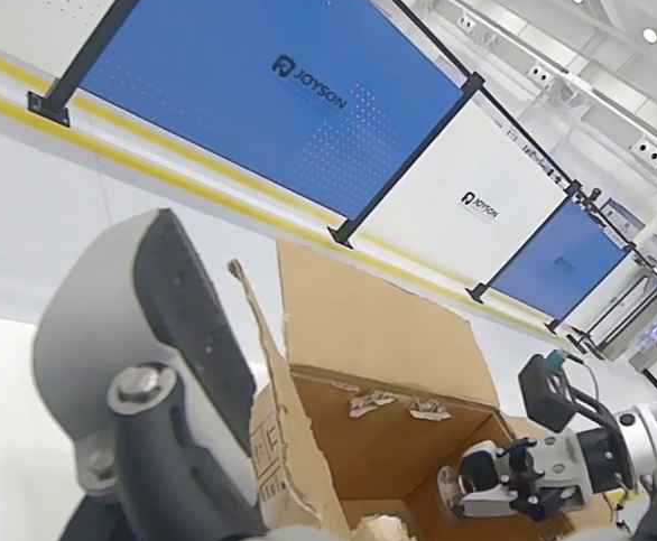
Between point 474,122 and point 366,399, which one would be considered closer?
point 366,399

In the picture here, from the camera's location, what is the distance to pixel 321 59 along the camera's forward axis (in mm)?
2271

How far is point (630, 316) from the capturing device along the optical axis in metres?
5.191

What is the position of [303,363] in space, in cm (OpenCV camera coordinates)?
(-1.7, 6.9, 41.8)

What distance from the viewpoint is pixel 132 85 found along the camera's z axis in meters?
2.124

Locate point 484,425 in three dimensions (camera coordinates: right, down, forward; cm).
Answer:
(17.6, 17.7, 60.1)

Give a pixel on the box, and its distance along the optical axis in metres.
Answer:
(381, 352), 0.501 metres

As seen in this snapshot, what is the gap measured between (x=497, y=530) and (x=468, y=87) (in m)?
2.412

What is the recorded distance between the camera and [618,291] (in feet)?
15.826

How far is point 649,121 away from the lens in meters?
7.810

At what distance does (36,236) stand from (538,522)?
1521 millimetres

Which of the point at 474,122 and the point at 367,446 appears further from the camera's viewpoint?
the point at 474,122

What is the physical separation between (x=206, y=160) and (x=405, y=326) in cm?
217.3

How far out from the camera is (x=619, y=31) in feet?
26.691

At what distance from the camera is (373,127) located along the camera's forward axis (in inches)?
101.35

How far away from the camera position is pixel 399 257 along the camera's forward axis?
131.43 inches

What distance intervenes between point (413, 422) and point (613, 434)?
0.622ft
